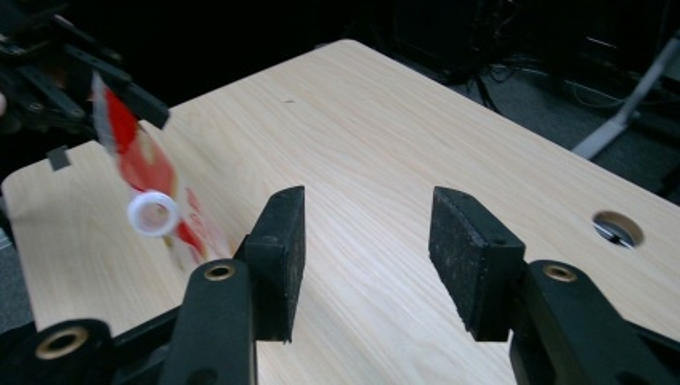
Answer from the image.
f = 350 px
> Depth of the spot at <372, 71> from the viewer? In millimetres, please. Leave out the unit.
602
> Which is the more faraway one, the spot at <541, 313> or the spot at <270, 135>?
spot at <270, 135>
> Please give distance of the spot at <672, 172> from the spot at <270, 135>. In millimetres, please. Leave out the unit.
1403
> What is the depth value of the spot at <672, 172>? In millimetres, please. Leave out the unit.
1174
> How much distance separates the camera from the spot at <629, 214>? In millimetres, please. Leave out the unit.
395
